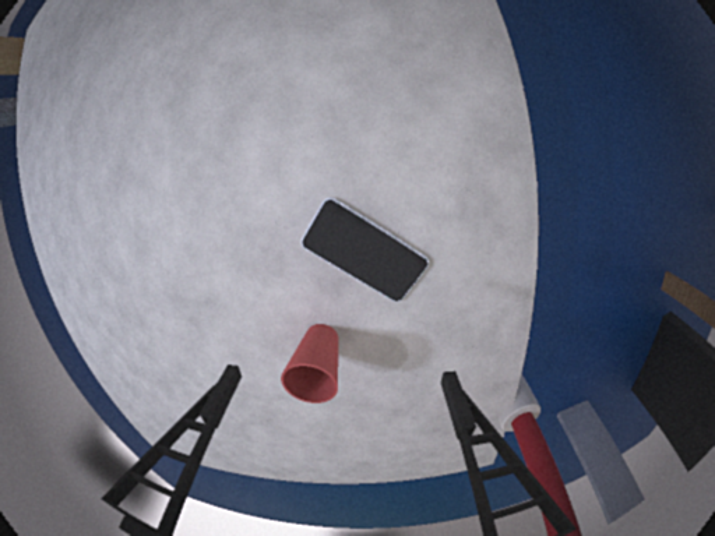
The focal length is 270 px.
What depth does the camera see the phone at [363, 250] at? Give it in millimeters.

It's 313 mm away.

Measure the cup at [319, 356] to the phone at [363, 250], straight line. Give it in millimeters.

Roughly 133 mm.

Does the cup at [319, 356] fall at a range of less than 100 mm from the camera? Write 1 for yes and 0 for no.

0

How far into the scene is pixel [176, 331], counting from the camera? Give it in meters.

That's 0.395 m.

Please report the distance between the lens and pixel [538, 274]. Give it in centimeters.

108.5 cm.

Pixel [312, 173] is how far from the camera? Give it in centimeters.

29.0 cm.

